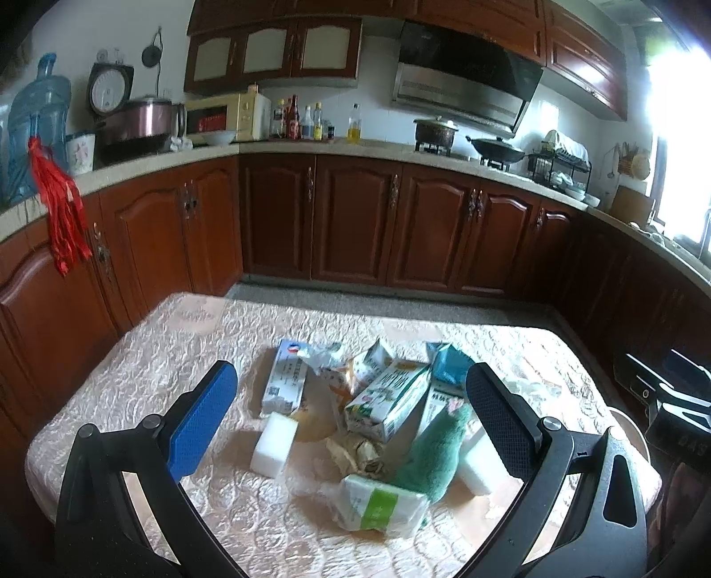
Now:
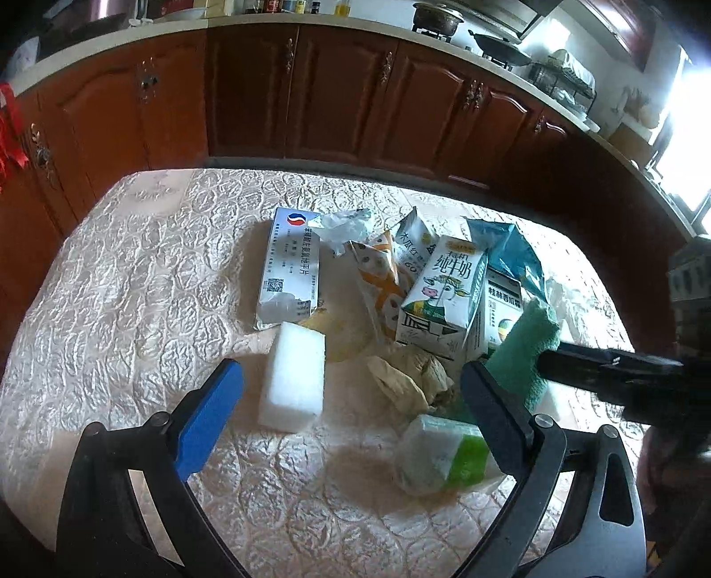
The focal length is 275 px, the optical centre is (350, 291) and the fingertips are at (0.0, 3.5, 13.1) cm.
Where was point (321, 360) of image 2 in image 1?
[292, 435]
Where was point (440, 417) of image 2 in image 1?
[364, 477]
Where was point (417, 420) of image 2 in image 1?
[345, 476]
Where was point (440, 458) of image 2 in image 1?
[356, 500]
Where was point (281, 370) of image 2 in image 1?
[266, 437]
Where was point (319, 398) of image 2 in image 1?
[286, 455]
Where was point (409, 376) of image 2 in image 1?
[346, 450]
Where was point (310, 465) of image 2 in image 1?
[279, 499]
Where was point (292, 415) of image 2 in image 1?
[268, 462]
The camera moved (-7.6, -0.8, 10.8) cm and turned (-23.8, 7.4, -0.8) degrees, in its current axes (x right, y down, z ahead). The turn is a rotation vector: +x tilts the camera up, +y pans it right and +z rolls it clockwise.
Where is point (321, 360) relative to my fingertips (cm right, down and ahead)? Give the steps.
In image 1: (292, 435)
Lens distortion: too large to triangulate
Depth by eye ≈ 16.1 cm
Right of the camera ≈ -1.8 cm
Down from the camera ≈ 4.2 cm
Offset = (right, down, depth) - fingertips = (-1.8, 4.2, 16.1) - (0.0, 3.5, 13.1) = (-1.8, 0.7, 3.0) cm
Between the fingers? no
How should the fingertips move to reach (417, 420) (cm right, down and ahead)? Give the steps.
In image 1: (345, 476)
Lens distortion: too large to triangulate
Depth by eye ≈ 14.6 cm
Right of the camera ≈ 3.9 cm
Down from the camera ≈ 7.6 cm
Offset = (right, down, depth) - fingertips = (3.9, 7.6, 14.6) - (0.0, 3.5, 13.1) = (3.9, 4.1, 1.5) cm
Between the fingers? no
